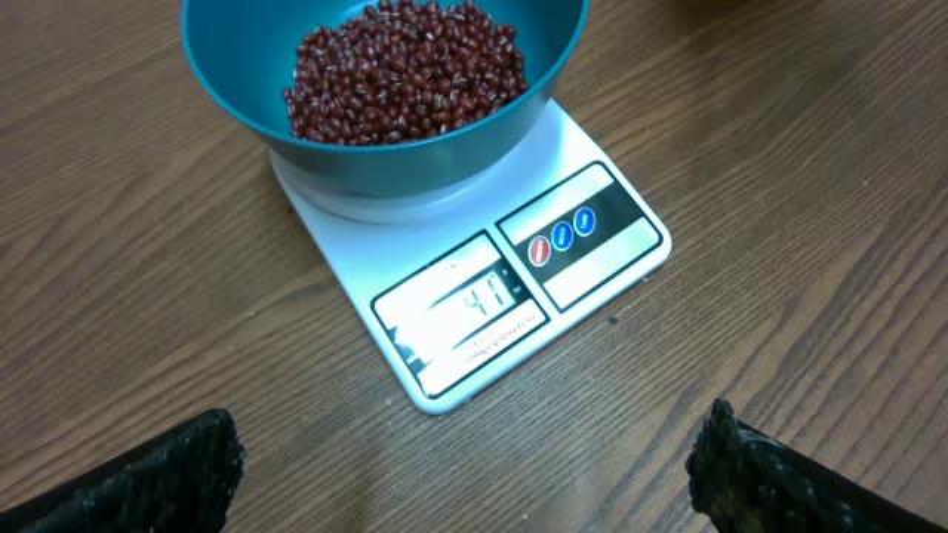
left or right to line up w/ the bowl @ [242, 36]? left
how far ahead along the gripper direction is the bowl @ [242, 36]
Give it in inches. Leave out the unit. 7.1
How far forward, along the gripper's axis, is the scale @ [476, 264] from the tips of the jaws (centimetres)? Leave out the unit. 14.2
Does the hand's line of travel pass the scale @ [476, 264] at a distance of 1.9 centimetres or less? no
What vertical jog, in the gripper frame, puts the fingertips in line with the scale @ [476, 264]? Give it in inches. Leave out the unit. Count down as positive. 1.2
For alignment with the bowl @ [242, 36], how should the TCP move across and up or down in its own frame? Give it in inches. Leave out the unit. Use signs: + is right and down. -4.3, -2.8
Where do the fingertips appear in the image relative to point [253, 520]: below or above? above
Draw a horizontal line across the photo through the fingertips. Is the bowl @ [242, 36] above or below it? above
